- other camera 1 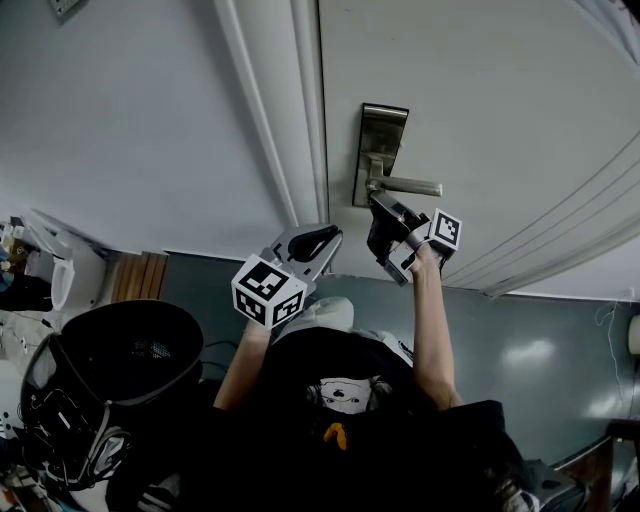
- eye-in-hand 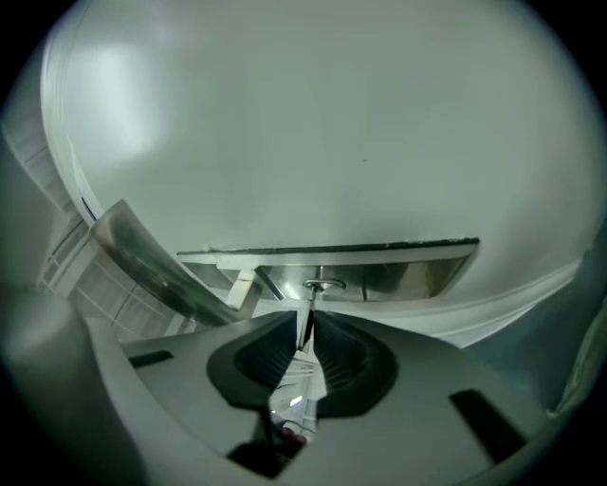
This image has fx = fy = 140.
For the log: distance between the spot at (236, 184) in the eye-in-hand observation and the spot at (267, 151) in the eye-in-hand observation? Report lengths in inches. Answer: 1.3 inches
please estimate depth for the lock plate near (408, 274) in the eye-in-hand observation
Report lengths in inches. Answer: 3.8 inches
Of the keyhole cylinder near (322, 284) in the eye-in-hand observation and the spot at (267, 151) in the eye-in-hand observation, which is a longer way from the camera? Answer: the keyhole cylinder near (322, 284) in the eye-in-hand observation
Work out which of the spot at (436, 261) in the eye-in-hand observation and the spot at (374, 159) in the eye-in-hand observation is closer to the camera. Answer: the spot at (374, 159) in the eye-in-hand observation
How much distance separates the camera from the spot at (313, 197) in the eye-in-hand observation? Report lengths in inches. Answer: 3.2 inches
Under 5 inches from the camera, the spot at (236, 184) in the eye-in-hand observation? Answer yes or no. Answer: yes
